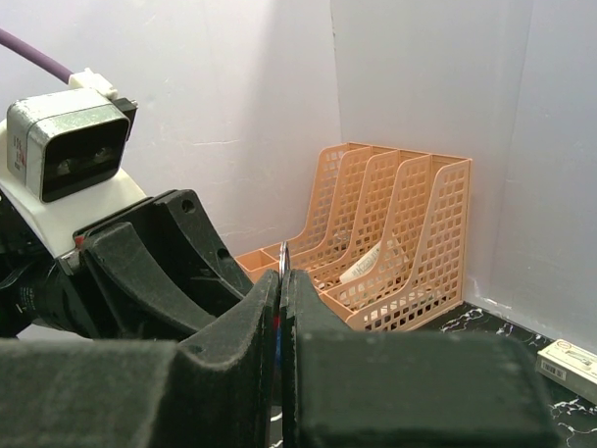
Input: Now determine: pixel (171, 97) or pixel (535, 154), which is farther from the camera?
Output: pixel (171, 97)
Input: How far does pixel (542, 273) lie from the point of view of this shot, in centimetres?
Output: 61.8
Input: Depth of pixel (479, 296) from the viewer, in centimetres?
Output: 71.9
